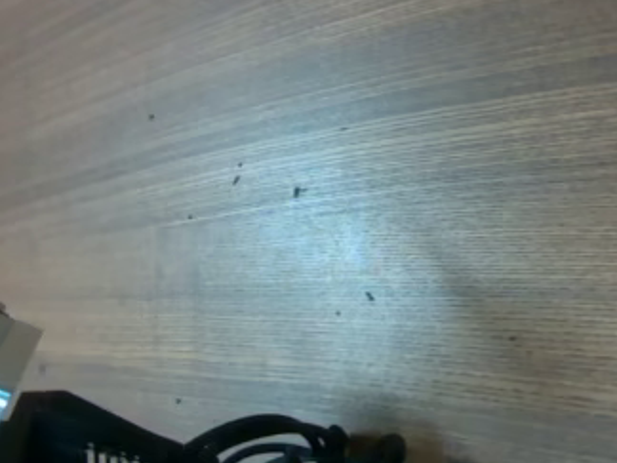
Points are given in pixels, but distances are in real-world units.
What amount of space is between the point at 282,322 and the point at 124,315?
0.152m

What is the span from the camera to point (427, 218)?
326 mm

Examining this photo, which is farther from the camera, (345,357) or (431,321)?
(345,357)

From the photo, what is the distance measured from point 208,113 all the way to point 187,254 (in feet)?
0.322

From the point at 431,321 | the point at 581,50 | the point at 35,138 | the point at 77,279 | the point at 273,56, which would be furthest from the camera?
the point at 35,138

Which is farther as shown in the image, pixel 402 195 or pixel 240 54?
pixel 240 54

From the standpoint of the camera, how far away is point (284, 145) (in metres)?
0.393

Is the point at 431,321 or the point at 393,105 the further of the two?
the point at 393,105

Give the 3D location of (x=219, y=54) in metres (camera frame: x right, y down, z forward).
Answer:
(-0.059, -0.121, 0.441)

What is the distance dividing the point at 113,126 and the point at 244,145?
0.145 m

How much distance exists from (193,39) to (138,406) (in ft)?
0.872

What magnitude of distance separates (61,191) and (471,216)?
1.211ft

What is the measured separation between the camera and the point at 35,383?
534mm

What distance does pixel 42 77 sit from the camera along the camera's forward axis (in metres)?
0.580

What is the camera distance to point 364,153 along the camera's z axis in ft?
1.166

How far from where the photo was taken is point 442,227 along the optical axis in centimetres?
31.9

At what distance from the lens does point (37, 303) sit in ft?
1.787

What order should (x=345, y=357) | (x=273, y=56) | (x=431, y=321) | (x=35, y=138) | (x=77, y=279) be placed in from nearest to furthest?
1. (x=431, y=321)
2. (x=345, y=357)
3. (x=273, y=56)
4. (x=77, y=279)
5. (x=35, y=138)

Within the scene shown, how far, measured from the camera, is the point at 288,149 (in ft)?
1.282

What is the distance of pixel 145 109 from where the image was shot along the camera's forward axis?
0.483 metres

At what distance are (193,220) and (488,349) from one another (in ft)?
0.748

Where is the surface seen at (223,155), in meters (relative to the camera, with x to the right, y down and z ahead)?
(-0.055, -0.051, 0.426)

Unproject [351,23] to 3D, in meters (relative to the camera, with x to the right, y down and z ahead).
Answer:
(0.027, -0.123, 0.373)
